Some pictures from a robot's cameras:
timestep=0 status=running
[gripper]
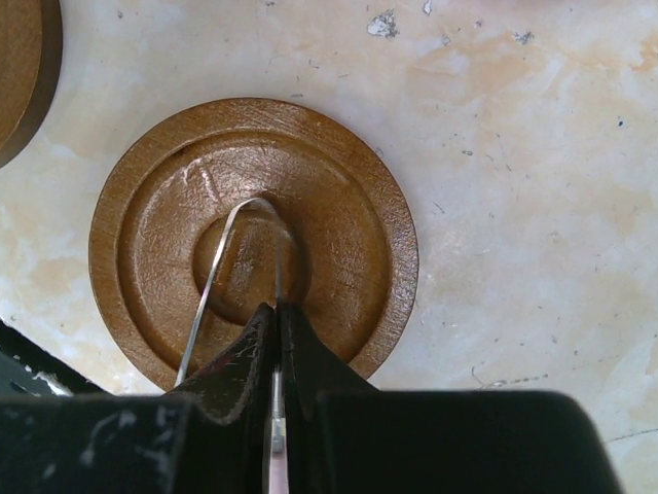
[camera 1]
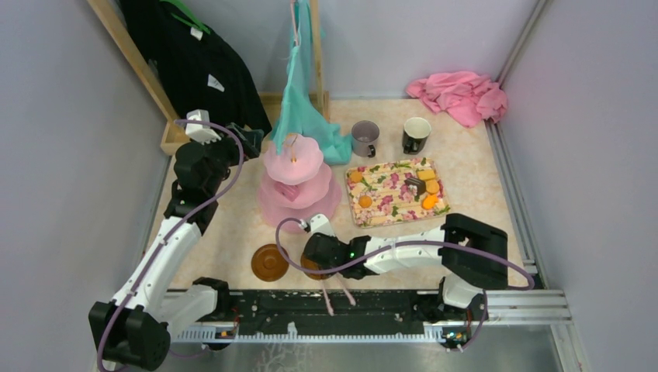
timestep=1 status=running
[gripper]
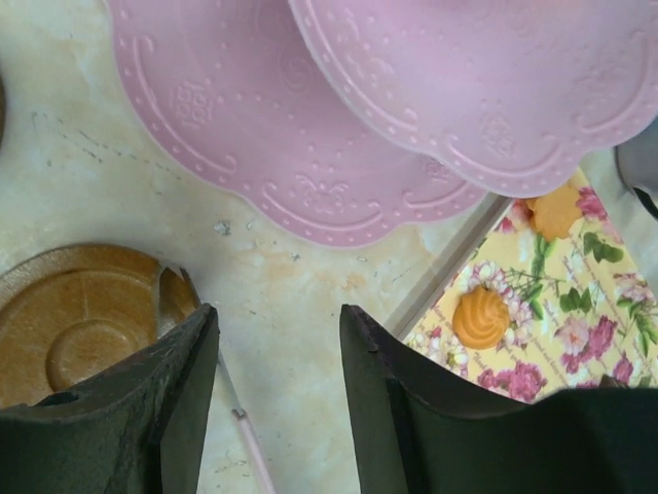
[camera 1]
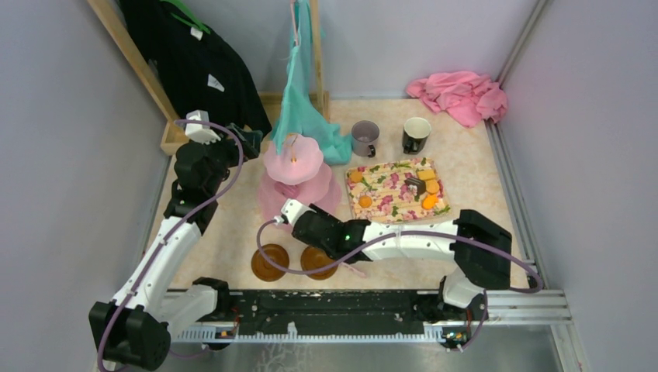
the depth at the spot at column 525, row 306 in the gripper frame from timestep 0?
Looks like 16.1 centimetres.
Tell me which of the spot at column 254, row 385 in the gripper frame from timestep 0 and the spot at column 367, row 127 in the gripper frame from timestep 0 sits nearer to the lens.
That would be the spot at column 254, row 385 in the gripper frame from timestep 0.
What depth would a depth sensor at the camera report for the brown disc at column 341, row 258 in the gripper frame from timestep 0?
That's 14.7 centimetres.
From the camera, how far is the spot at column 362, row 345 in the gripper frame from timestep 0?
About 15.4 centimetres.
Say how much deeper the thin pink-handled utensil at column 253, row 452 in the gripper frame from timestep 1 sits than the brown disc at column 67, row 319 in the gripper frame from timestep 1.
5.5 centimetres behind.
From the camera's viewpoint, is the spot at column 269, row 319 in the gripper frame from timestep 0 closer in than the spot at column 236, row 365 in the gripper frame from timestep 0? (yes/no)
no
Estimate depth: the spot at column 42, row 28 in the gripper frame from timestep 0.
Looks like 12.9 centimetres.
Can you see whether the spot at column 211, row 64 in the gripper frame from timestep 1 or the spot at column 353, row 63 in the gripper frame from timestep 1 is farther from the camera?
The spot at column 211, row 64 in the gripper frame from timestep 1 is more distant.
